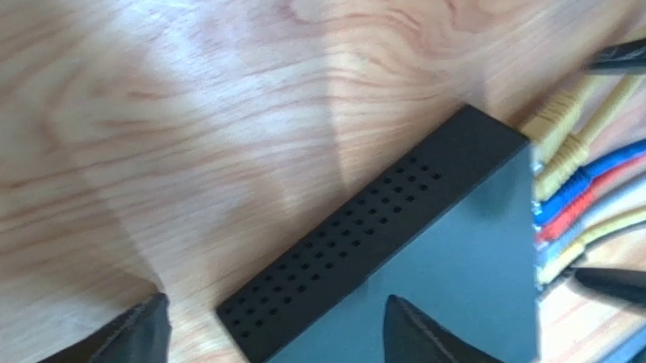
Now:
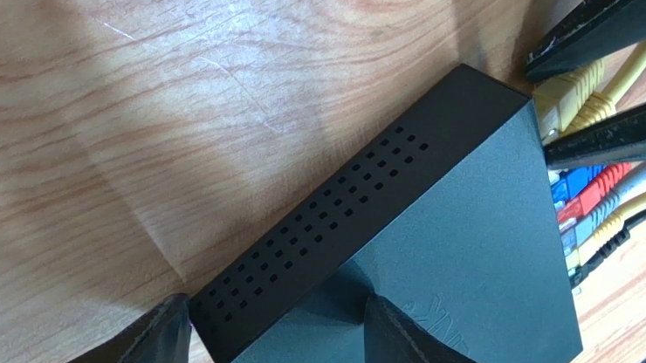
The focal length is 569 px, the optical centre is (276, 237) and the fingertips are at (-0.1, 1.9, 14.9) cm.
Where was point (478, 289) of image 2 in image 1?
[467, 302]
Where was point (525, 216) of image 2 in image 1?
[511, 239]
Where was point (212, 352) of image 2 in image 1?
[246, 353]
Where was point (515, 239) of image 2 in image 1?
[500, 258]
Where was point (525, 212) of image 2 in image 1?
[511, 235]
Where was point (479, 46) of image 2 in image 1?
[485, 92]
